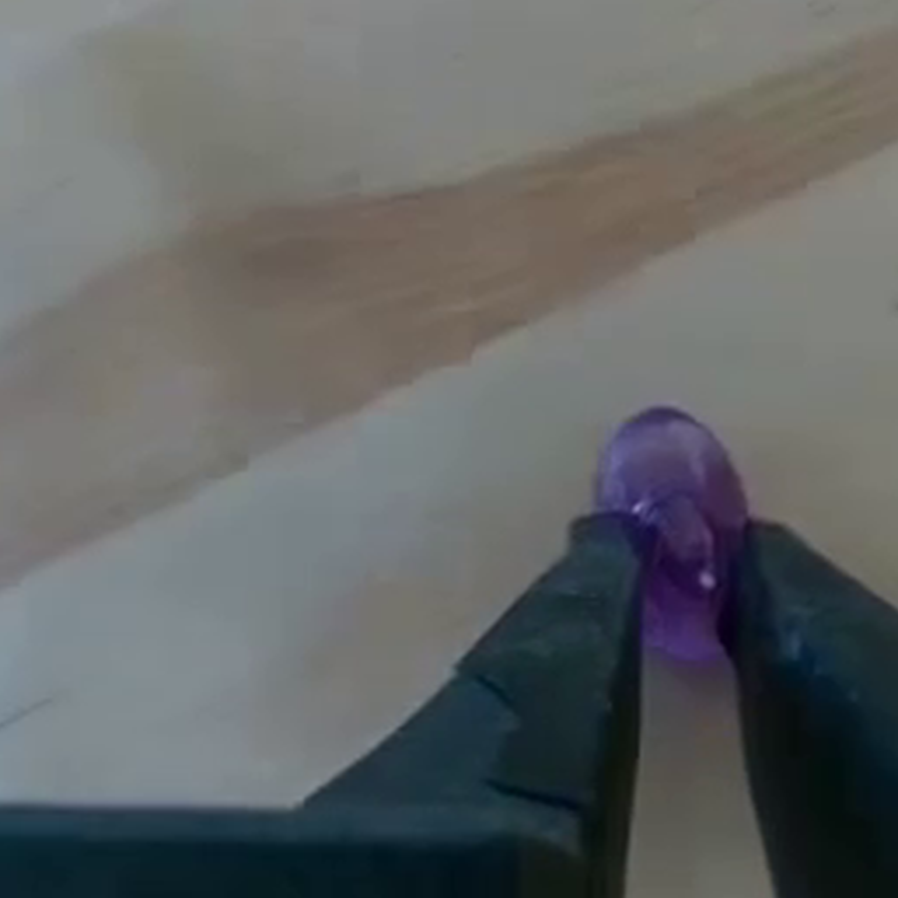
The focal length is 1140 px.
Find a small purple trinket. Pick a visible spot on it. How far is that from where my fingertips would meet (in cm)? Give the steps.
Where the fingertips would meet: at (695, 588), depth: about 11.0 cm
Small purple trinket: at (669, 511), depth: about 8.8 cm
Ahead = object depth - fingertip depth = 8.8 - 11.0 = -2.2 cm
Right of the fingertips: about -0.4 cm
Down from the fingertips: about -1.0 cm
Distance = sqrt(ahead^2 + right^2 + down^2) = sqrt((-2.2)^2 + (-0.4)^2 + (-1.0)^2) = 2.4 cm
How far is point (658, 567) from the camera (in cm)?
8.9
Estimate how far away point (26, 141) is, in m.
0.085
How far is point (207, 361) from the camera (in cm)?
8.7
